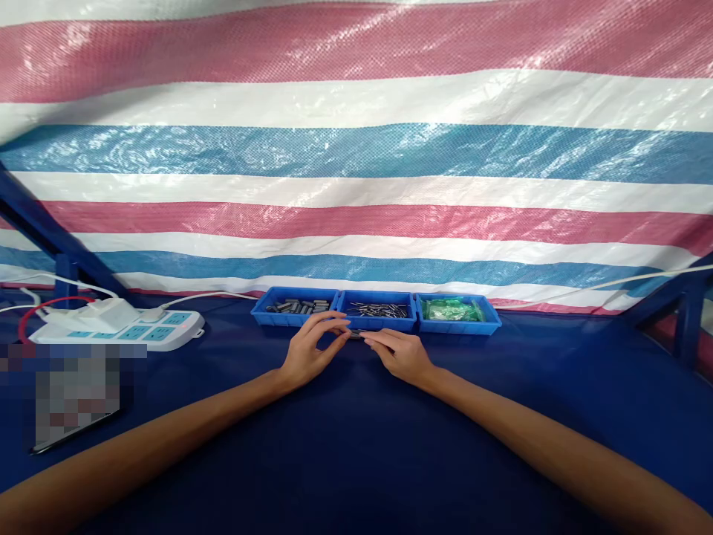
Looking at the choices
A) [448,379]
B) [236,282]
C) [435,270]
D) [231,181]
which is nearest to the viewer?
[448,379]

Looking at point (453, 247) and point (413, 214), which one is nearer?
point (413, 214)

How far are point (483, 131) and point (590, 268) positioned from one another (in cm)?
40.2

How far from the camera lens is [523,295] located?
1.551 feet

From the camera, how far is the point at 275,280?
500 millimetres

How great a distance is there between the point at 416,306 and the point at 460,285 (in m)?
0.113

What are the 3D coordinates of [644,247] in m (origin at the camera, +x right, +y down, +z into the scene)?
(0.521, -0.047, 0.377)

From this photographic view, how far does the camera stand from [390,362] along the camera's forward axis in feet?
1.078

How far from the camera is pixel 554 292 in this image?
45.5 centimetres

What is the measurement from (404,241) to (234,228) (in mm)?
289

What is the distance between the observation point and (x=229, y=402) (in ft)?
0.954

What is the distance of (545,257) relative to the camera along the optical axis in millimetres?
394

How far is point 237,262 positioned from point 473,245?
0.438 metres

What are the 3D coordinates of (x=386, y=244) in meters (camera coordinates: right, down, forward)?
(0.054, -0.053, 0.407)

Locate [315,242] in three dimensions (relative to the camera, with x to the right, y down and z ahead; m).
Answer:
(-0.070, -0.059, 0.416)

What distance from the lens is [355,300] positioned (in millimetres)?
502

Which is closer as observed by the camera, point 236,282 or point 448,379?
point 448,379

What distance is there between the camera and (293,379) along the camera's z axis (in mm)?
319

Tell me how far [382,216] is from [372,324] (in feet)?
0.837

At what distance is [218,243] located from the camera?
1.388 ft

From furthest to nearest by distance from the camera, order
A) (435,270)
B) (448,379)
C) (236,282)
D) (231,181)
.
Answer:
(236,282)
(435,270)
(231,181)
(448,379)

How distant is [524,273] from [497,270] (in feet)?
0.174
